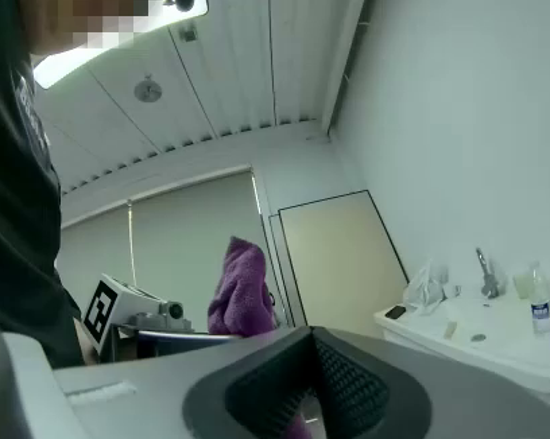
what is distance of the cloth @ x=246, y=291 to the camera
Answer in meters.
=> Around 0.16 meters
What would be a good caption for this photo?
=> A low, tilted view from a gripper shows a person in dark clothing, a purple cloth and a white sink in a pale room.
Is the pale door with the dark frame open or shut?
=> Shut
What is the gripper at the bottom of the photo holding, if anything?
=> Nothing, as far as can be seen
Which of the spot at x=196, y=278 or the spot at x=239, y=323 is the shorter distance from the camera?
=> The spot at x=239, y=323
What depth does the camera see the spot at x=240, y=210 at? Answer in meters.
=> Around 2.55 meters
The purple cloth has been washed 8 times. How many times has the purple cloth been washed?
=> The purple cloth has been washed 8 times.
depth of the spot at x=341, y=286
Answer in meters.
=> Around 1.52 meters
